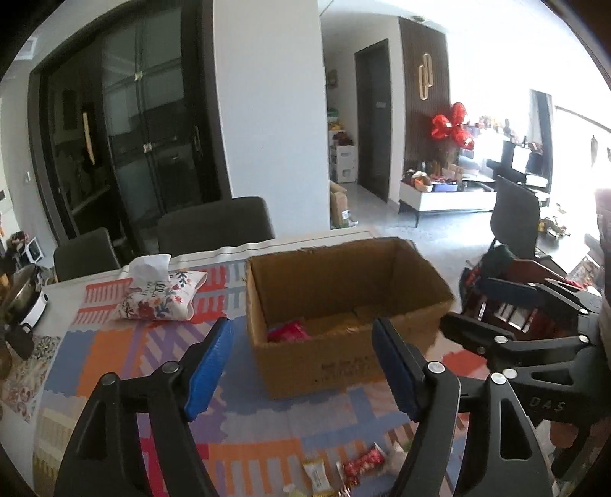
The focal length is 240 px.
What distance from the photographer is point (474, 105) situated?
1.82 m

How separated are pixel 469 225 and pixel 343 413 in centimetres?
277.3

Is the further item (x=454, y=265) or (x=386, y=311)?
(x=454, y=265)

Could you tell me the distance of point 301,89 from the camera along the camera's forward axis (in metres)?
1.06

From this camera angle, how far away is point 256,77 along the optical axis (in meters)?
0.97

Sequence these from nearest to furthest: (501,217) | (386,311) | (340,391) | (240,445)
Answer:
(240,445) < (340,391) < (386,311) < (501,217)

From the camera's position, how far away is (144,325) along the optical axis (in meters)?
0.41

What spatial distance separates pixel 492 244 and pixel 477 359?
141.1cm

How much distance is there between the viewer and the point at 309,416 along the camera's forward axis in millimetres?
267

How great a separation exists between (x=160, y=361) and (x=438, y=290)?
459 mm

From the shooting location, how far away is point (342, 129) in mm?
3441

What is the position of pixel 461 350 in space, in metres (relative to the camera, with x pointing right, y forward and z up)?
(0.275, 0.316, -0.157)

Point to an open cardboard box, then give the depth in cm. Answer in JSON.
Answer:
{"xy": [325, 367], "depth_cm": 24.3}

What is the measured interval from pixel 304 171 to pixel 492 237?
2216mm

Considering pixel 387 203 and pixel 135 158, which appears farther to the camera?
pixel 387 203

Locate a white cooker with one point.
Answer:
(23, 302)

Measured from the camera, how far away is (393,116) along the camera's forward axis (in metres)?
2.11

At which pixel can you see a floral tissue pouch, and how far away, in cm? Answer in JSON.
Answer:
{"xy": [159, 296], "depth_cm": 39.9}

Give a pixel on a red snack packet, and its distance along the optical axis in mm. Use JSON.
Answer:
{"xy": [288, 332], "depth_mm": 343}

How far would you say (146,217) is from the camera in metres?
1.35

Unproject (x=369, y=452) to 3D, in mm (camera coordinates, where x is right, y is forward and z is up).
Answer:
(80, 202, -231)
